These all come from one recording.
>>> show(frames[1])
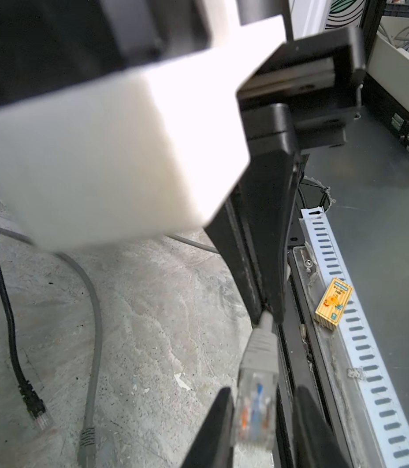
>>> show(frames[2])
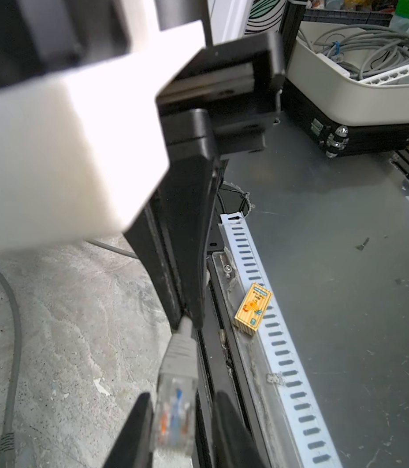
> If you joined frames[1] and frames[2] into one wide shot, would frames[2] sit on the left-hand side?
no
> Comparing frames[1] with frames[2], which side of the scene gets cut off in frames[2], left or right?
left
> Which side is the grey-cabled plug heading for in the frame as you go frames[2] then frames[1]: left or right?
right
